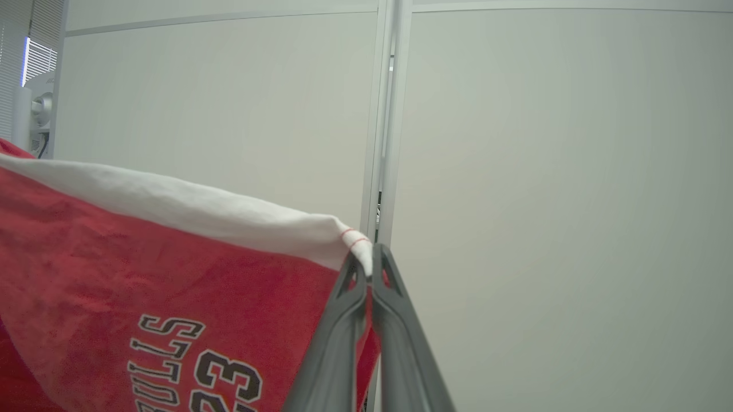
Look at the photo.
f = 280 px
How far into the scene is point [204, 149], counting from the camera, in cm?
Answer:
around 72.7 cm
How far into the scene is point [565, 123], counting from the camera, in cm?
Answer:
around 56.9 cm
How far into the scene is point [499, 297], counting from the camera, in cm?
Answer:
around 60.1 cm
